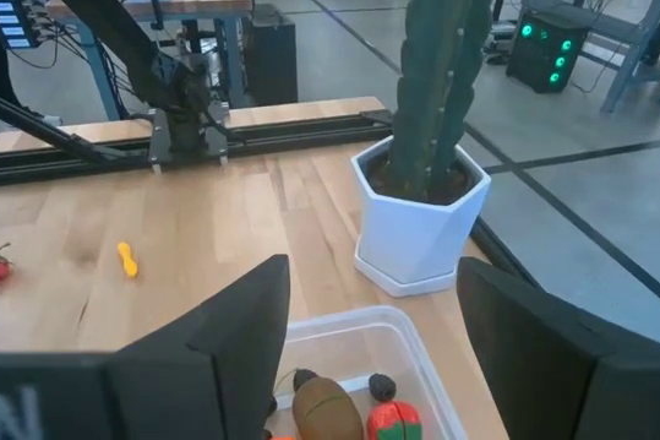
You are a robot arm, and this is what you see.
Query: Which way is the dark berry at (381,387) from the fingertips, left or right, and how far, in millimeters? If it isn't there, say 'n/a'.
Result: 31 mm right
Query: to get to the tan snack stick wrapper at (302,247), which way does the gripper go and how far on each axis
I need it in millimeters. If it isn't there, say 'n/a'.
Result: n/a
